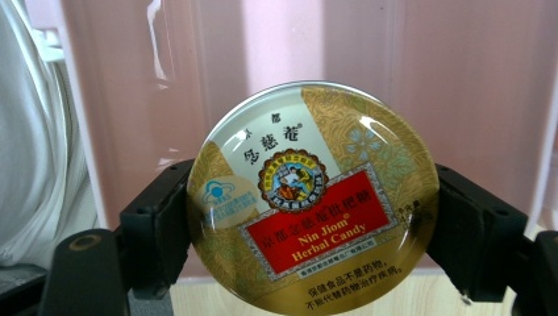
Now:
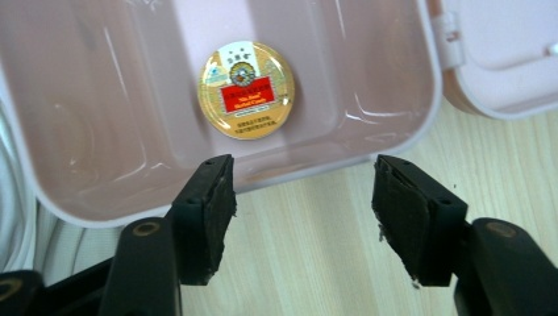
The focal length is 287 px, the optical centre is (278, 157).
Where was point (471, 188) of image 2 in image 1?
hidden
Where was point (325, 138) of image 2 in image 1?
hidden
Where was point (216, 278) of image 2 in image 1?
hidden
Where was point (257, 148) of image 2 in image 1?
hidden
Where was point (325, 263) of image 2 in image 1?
hidden
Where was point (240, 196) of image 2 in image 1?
hidden
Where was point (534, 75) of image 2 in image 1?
out of view
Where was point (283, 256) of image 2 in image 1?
hidden
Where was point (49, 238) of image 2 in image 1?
[75, 193]
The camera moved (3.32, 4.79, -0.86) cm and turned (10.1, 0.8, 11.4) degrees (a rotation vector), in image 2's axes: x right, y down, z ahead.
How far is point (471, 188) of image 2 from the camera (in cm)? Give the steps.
Same point in image 1: hidden, so can't triangulate
Depth by eye ~ 24.5 cm
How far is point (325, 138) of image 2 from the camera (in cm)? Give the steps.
Same point in image 1: hidden, so can't triangulate
Depth by eye ~ 23.6 cm
